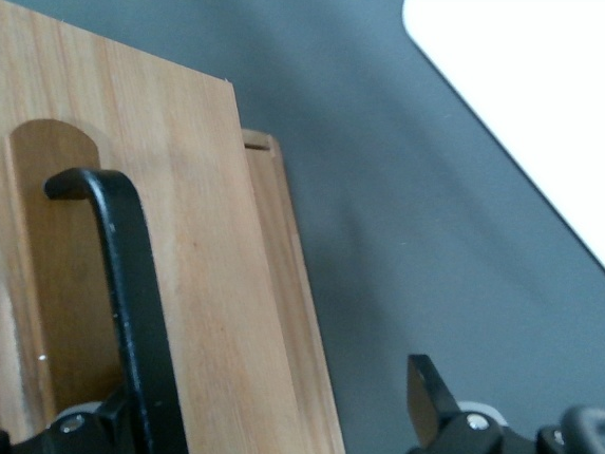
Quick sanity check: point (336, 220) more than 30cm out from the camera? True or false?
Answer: True
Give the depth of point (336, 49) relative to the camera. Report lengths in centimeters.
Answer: 37.6cm
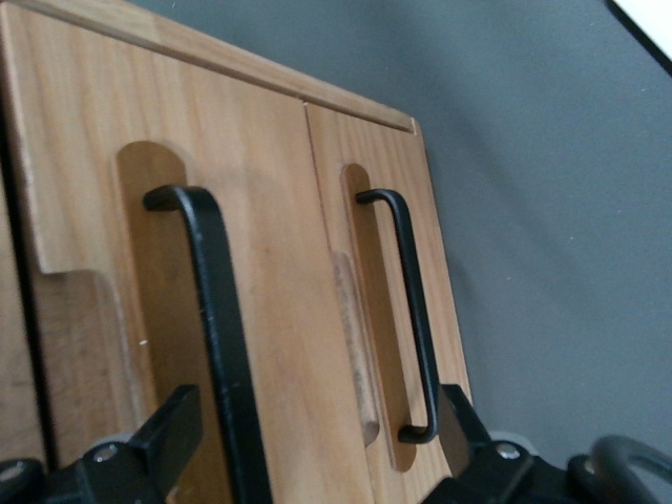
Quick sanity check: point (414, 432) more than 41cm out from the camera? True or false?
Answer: False
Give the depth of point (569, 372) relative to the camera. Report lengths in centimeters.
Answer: 32.1cm
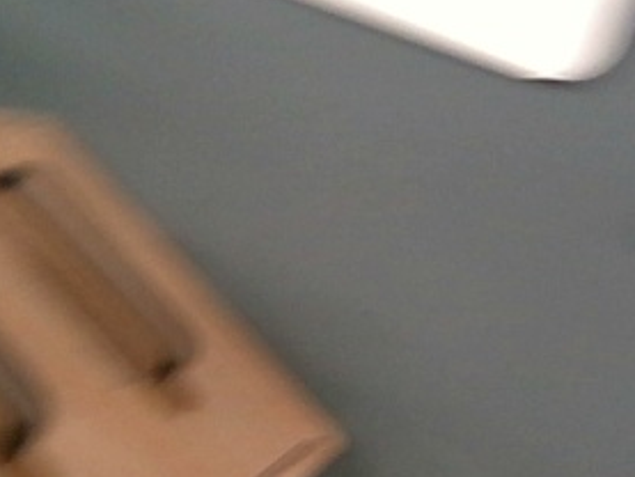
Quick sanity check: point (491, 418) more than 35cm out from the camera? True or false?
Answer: True
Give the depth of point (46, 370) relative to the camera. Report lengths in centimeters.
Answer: 46.7cm
